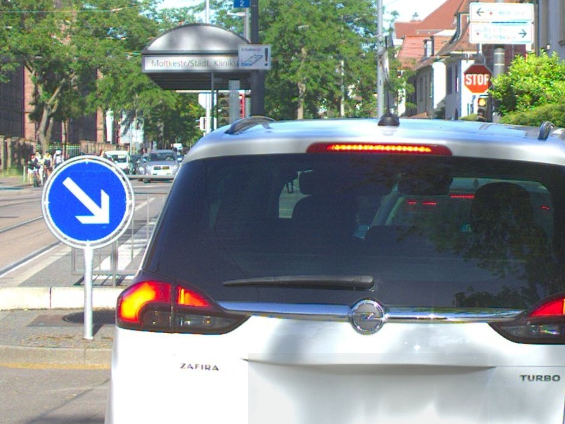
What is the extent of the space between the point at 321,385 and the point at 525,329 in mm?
646

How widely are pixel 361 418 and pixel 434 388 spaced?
0.24 metres

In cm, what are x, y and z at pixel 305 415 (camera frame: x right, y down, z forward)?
(7, 61, 638)

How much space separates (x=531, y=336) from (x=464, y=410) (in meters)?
0.32

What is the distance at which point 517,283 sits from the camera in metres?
6.21

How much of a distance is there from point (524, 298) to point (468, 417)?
0.42m

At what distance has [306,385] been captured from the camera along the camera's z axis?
640 cm

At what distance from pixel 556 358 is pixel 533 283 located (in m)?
0.23

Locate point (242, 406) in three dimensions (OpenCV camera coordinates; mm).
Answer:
(-119, 580, 6292)

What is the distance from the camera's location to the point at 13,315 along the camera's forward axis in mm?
19044

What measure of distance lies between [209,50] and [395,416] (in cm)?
2527

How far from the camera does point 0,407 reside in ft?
40.7

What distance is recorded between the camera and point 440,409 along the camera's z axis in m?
6.36

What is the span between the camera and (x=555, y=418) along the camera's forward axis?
625cm

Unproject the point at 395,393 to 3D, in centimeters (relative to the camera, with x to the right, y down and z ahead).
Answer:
(34, 54, 630)

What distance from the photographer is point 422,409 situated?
6.25 m

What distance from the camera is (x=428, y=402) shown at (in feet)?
20.8

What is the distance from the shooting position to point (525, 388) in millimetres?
6237
